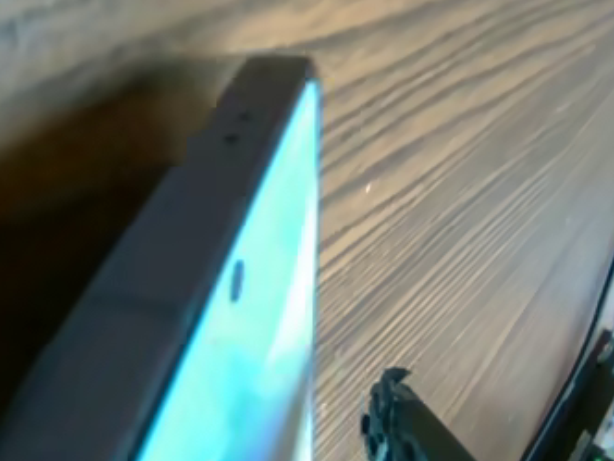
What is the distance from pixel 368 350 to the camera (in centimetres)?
15.8

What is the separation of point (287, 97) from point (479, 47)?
94 mm

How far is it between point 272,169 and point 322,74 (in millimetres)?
43

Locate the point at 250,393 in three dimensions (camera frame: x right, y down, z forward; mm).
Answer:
(-7, 18, 69)

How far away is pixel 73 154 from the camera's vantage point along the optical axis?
69 millimetres

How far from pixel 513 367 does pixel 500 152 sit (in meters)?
0.154

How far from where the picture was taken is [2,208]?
64mm

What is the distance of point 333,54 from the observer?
105 millimetres

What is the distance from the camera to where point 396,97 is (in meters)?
0.127

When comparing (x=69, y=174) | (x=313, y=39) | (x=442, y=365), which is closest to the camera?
(x=69, y=174)

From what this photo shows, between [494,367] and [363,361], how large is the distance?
0.138m

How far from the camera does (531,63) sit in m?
0.187

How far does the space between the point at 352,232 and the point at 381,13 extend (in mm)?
45

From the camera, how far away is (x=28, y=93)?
0.062 m

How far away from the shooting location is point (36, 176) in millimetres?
66

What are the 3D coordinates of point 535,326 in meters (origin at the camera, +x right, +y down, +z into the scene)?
(0.113, 0.048, 0.315)

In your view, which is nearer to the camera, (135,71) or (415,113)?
(135,71)

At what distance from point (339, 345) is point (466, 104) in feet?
0.228

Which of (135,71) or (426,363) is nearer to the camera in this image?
(135,71)

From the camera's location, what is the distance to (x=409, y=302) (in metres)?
0.170

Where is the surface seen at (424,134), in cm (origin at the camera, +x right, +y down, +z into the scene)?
(2.7, -2.3, 14.4)

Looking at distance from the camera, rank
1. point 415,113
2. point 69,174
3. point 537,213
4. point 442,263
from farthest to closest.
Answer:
1. point 537,213
2. point 442,263
3. point 415,113
4. point 69,174

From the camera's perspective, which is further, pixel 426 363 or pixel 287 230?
pixel 426 363
